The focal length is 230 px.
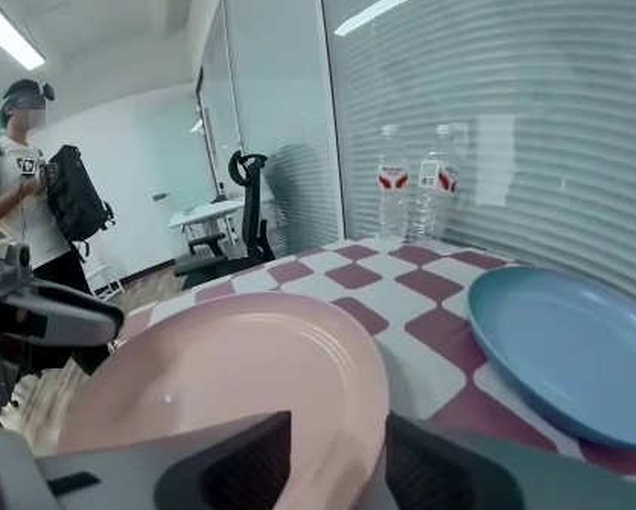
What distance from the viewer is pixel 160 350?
0.177m

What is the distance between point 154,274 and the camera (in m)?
3.075

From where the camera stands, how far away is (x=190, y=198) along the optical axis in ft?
10.301

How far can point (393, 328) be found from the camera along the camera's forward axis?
0.702 feet

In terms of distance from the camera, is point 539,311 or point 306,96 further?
point 306,96

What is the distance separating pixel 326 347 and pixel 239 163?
3.932 ft

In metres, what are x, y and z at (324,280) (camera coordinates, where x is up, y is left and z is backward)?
(-0.038, -0.010, -0.339)

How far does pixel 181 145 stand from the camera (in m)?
2.902

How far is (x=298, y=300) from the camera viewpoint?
214 millimetres

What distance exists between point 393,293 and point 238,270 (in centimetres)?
94.6

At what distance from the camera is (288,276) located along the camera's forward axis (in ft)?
1.224

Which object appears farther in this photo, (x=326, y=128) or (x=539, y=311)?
(x=326, y=128)

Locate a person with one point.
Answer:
(25,192)

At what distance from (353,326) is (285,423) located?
0.097 meters

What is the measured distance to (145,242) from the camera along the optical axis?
9.639 ft

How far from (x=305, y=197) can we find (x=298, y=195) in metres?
0.063

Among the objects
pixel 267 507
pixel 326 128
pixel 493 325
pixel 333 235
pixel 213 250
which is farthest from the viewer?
pixel 213 250

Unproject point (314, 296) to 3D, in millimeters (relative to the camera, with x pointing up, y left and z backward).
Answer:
(-54, 6, -299)
